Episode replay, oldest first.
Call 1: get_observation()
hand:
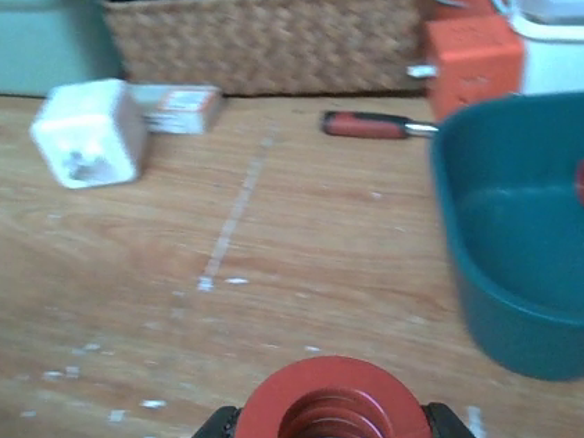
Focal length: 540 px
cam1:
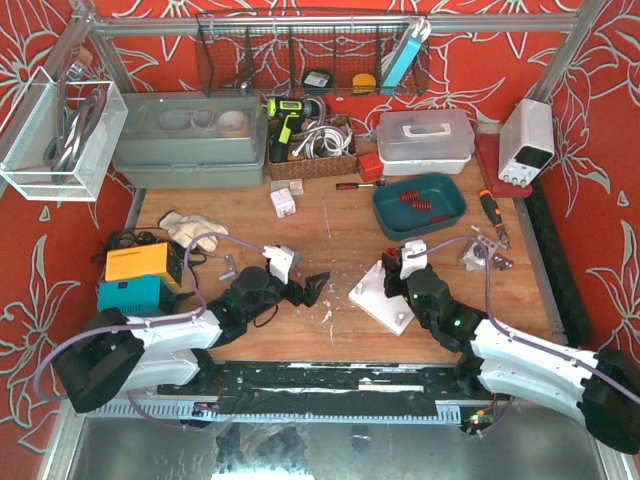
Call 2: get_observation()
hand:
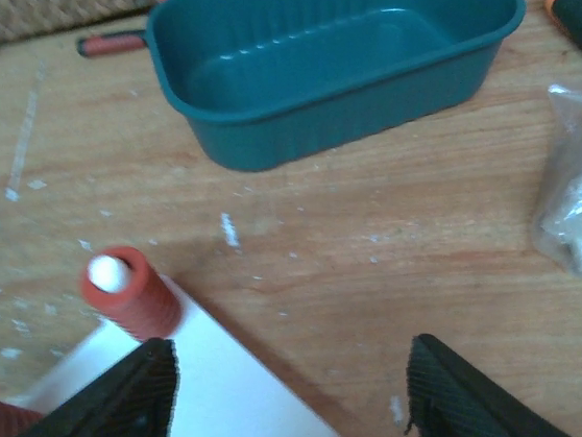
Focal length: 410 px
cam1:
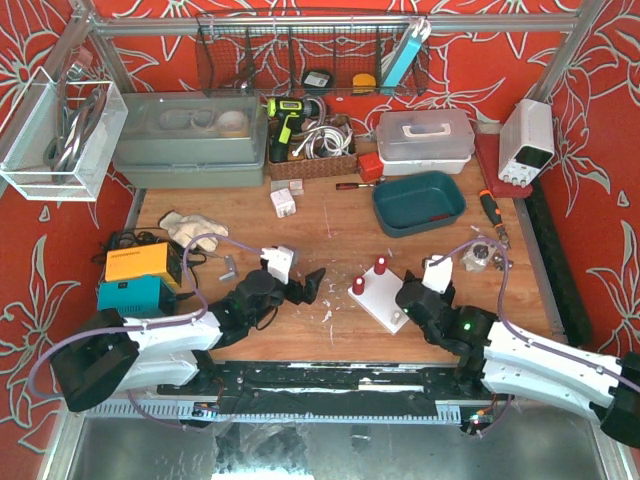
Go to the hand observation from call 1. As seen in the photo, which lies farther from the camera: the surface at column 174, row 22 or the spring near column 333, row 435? surface at column 174, row 22
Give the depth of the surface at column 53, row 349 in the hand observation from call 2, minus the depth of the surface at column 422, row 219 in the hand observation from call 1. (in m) -0.110
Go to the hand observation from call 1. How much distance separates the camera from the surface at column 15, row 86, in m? 0.522
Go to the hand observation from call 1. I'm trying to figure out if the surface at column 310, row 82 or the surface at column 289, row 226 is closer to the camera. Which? surface at column 289, row 226
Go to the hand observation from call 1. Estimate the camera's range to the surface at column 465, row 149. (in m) 0.312
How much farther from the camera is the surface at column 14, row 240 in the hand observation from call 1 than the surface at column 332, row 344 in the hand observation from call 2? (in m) 0.165
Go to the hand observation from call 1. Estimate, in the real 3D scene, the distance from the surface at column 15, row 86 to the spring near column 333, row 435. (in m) 0.529
